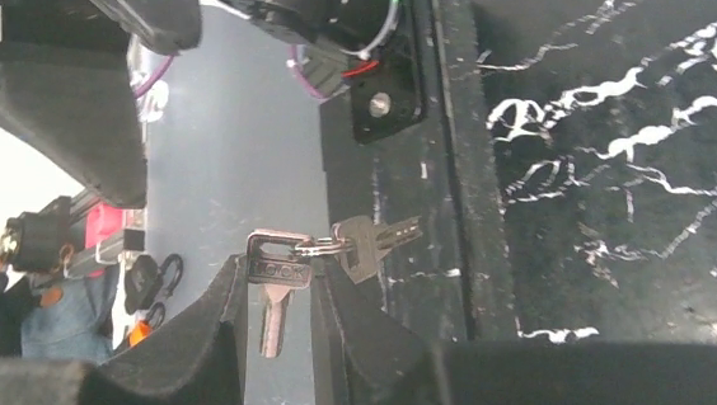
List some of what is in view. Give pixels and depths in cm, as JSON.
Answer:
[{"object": "key", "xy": [275, 291], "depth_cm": 14.2}]

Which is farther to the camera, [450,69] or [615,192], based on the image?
[450,69]

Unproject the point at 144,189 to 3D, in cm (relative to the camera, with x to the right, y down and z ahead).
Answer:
(-7.7, -0.5, 19.0)

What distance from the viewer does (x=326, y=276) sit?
12.5 cm

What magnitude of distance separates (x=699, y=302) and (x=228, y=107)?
0.49 m

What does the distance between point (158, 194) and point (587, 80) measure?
1.873 feet

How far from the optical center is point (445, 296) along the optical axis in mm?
378

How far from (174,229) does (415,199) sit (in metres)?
0.39

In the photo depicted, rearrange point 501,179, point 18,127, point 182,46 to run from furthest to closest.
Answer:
point 501,179 → point 18,127 → point 182,46

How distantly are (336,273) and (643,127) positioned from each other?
23.8 cm

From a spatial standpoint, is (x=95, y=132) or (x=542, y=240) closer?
(x=95, y=132)

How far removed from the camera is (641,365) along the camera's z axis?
37 millimetres

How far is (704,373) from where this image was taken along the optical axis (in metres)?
0.04

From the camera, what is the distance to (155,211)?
73.0cm

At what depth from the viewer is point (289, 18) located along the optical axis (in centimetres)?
36.0

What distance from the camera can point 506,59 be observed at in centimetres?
36.8

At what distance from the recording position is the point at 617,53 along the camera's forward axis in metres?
0.32

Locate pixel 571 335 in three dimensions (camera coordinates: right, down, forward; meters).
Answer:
(0.113, 0.072, 0.314)
